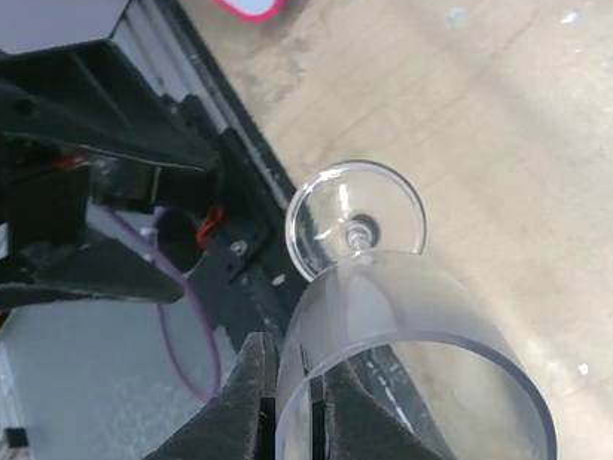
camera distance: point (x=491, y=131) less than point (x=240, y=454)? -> No
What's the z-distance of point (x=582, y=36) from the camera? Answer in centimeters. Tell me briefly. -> Roughly 39.5 cm from the viewpoint.
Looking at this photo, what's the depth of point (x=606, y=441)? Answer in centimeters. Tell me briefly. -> About 34.9 cm.
